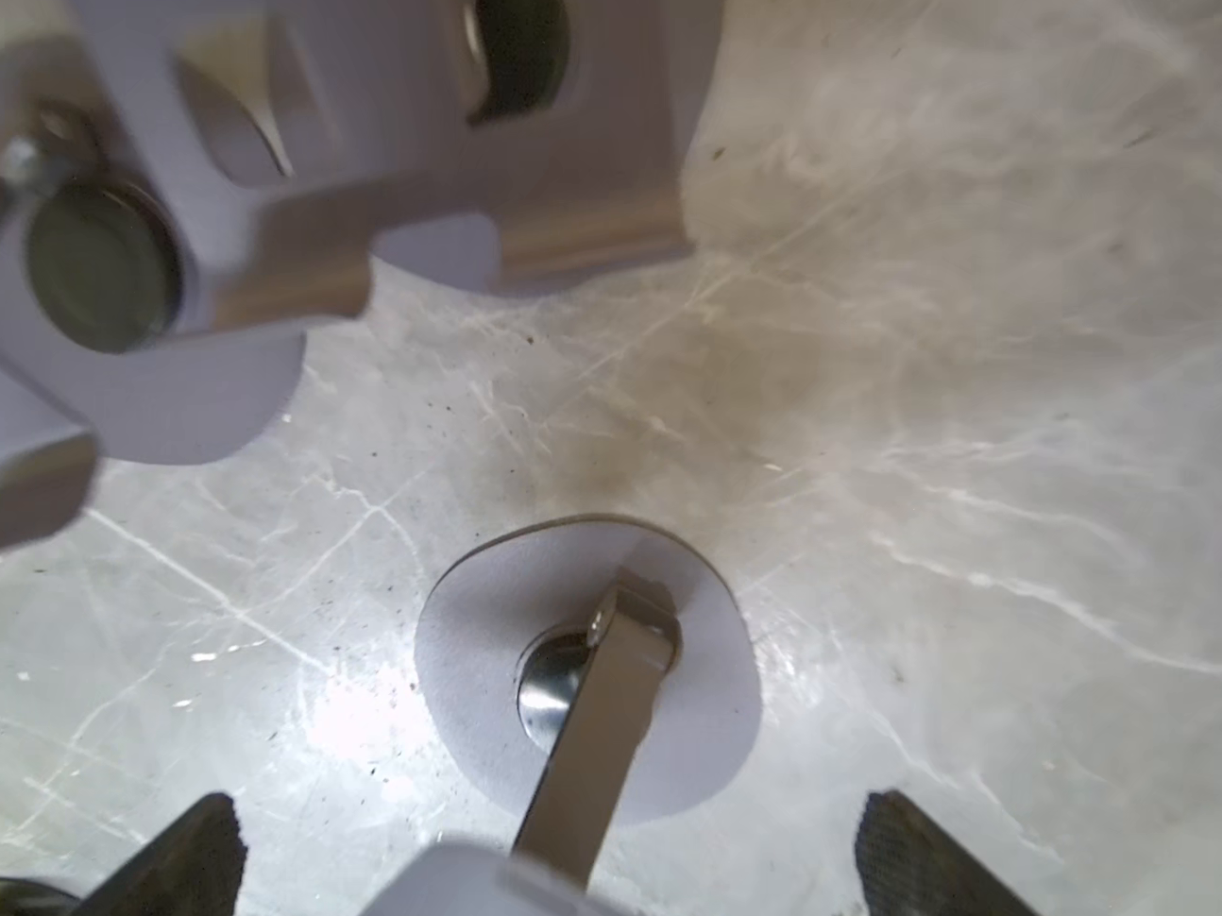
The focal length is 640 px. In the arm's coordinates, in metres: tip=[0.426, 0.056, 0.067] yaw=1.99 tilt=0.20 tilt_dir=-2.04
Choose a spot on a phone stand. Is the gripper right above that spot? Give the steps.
Phone stand: at (594, 681)
Going straight down, the gripper lands at: (562, 689)
Gap right in the image ≈ 0.007 m
Gap up in the image ≈ 0.000 m
Image right, in the arm's axes = (cos(yaw), sin(yaw)) = (cos(1.99), sin(1.99)) = (-0.407, 0.913)
Image up, in the arm's axes = (-sin(yaw), cos(yaw)) = (-0.913, -0.407)
Move = gap right · image right + gap up · image up = 0.007 · (-0.407, 0.913) + 0.000 · (-0.913, -0.407) = (-0.003, 0.006) m
New position = tip + move = (0.426, 0.056) + (-0.003, 0.006) = (0.423, 0.062) m
Distance to move = √((-0.003)² + 0.006²) = 0.007 m
Lined up (within 0.02 m)? 0.007 < 0.02, so yes
